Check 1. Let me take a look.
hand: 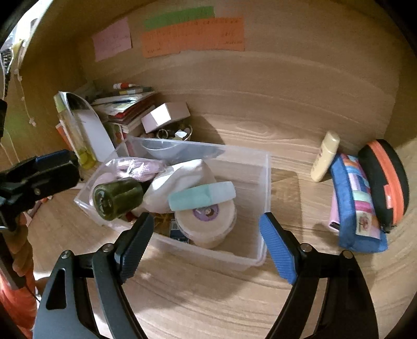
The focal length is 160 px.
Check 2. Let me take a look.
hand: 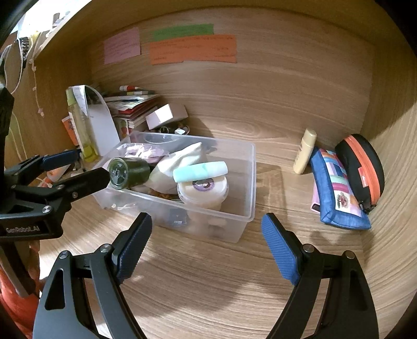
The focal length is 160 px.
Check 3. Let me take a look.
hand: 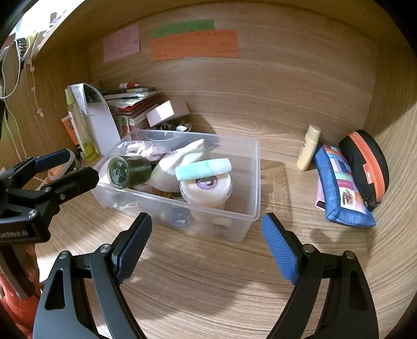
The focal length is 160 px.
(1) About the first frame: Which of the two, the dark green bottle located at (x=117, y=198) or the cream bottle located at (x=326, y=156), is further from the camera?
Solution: The cream bottle, I'd say.
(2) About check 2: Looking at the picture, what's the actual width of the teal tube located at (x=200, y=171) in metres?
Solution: Around 0.021 meters, I'd say.
